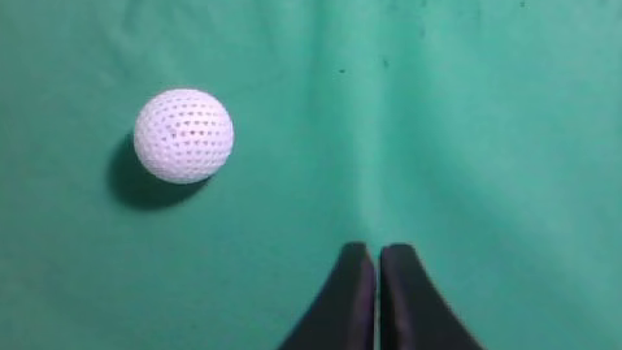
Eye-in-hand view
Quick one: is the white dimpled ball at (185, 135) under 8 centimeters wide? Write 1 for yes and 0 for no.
1
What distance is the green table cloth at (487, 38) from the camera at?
29.0 centimeters
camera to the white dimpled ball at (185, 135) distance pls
25.8 centimeters
